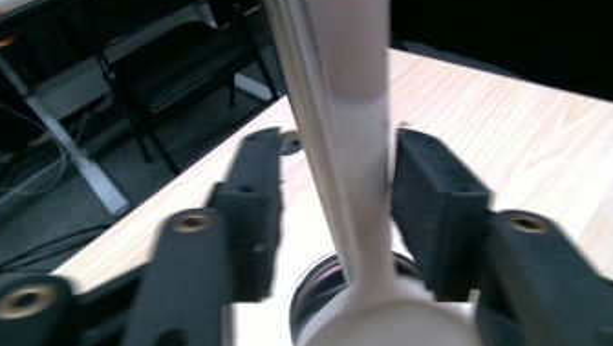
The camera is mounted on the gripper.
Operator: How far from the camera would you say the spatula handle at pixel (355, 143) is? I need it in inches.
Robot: ~3.7 inches
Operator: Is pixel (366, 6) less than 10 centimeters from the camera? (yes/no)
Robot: yes
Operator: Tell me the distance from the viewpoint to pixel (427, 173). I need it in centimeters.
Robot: ~8.4 centimeters
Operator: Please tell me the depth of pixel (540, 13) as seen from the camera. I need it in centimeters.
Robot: ~79.9 centimeters
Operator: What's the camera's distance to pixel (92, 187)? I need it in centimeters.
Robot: ~151.2 centimeters
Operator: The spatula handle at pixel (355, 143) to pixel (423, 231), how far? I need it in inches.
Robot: ~1.0 inches
